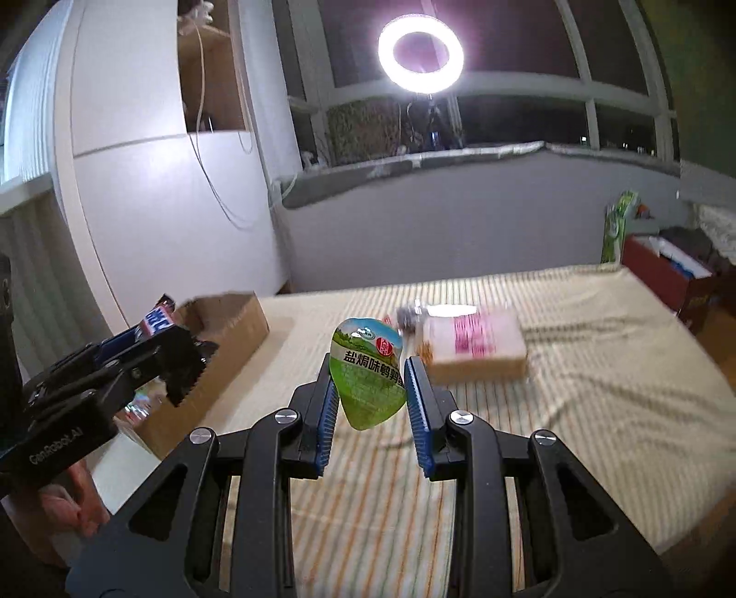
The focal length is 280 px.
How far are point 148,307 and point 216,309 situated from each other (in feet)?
0.505

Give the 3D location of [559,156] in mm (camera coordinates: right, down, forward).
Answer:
(556, -396, 623)

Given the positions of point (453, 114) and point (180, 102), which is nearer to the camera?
point (180, 102)

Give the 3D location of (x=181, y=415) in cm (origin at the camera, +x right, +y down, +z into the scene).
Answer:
(-19.1, 12.6, 22.2)

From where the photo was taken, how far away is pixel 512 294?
361 mm

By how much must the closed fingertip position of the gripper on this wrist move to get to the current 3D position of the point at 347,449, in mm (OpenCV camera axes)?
(-20, 93, 79)

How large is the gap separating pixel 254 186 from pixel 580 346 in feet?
2.808

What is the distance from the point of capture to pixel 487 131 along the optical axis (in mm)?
1232

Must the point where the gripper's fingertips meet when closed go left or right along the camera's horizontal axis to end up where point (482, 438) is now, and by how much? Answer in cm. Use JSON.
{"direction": "right", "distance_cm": 3.0}

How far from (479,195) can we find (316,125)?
3.391 feet

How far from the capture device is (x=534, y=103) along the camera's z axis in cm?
109.3

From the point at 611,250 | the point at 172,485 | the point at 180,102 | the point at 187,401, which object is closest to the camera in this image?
the point at 172,485

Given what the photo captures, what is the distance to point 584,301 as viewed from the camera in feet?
0.992

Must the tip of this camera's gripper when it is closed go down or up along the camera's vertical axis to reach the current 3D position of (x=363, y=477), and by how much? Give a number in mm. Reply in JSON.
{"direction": "down", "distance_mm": 104}

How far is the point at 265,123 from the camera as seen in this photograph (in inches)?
30.96

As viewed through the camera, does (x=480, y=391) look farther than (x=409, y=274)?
No

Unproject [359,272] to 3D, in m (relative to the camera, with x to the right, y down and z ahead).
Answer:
(-0.032, -0.062, 0.912)

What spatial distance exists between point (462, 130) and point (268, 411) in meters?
1.509

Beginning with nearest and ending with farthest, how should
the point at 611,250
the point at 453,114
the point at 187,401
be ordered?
the point at 187,401 → the point at 611,250 → the point at 453,114

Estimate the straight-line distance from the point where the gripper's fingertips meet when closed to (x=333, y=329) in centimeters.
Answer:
25.3

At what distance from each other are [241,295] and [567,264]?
0.930 m

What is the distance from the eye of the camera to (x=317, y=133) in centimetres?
133.0

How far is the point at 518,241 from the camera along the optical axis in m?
0.770

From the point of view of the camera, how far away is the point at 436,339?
261 mm

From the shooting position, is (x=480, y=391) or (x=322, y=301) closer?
(x=480, y=391)

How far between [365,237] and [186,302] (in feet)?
1.847

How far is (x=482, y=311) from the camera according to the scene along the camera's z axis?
0.934ft
